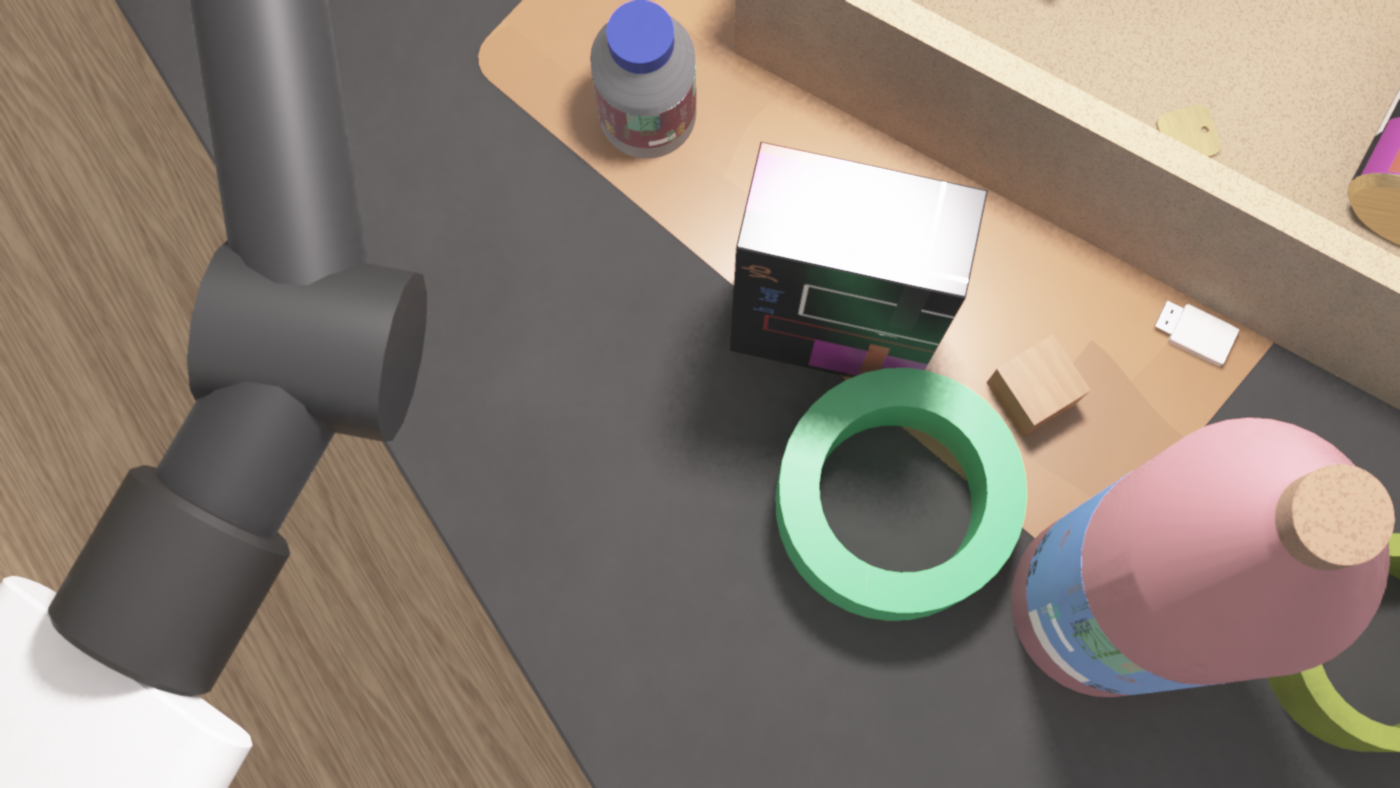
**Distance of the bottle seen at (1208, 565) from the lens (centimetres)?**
Roughly 55.2 centimeters from the viewpoint.

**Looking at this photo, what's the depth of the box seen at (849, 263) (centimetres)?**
About 66.2 centimeters.

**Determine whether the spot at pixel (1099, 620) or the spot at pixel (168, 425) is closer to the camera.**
The spot at pixel (1099, 620) is closer.

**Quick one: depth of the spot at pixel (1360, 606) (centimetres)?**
Close to 56.0 centimeters.

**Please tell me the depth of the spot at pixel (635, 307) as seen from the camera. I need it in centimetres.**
The depth is 84.2 centimeters.

